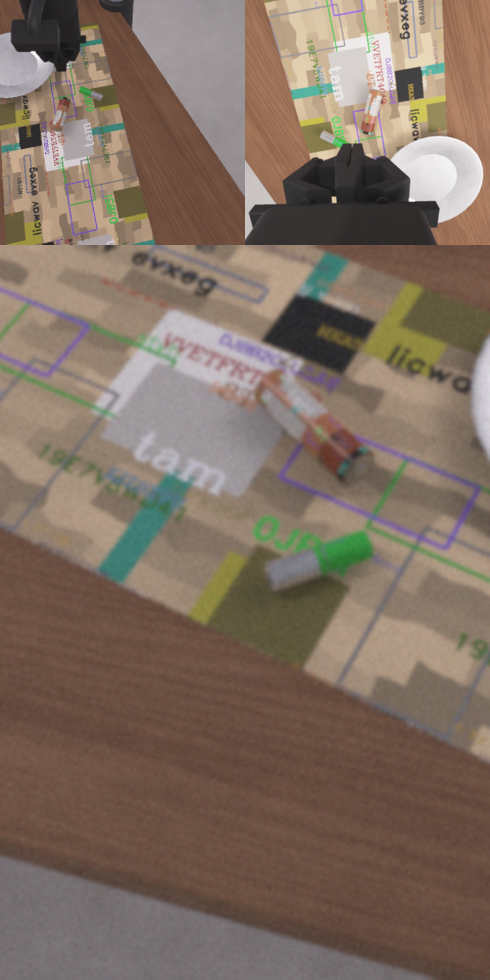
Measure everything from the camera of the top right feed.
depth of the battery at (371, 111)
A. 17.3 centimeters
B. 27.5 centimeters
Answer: B. 27.5 centimeters
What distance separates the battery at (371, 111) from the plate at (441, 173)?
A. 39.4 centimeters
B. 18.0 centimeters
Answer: B. 18.0 centimeters
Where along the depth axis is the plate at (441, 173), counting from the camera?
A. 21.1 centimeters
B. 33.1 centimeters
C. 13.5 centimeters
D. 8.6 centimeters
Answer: B. 33.1 centimeters
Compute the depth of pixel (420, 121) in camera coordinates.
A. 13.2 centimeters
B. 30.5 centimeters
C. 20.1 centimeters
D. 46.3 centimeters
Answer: B. 30.5 centimeters
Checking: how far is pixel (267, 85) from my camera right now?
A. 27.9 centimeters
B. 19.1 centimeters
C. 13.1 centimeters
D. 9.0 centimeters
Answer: A. 27.9 centimeters
